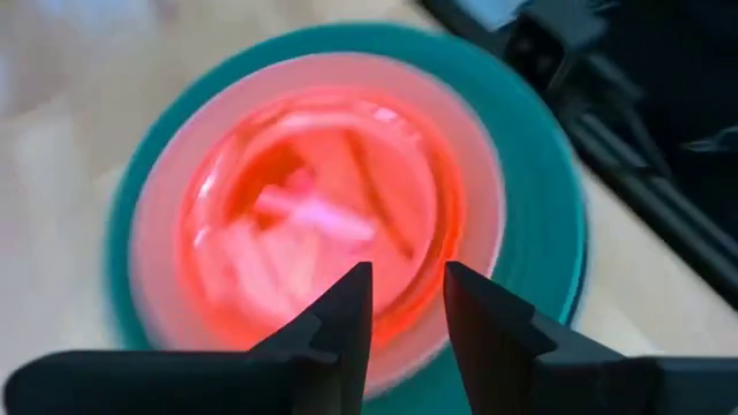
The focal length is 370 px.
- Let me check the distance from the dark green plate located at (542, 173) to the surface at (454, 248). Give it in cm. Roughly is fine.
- 6 cm.
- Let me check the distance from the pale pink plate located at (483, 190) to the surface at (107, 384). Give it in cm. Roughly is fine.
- 17 cm.
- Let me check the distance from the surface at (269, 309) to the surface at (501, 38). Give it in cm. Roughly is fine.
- 24 cm.
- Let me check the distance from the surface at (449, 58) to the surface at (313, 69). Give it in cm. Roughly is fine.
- 9 cm.
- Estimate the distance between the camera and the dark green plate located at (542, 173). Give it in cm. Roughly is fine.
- 19 cm.
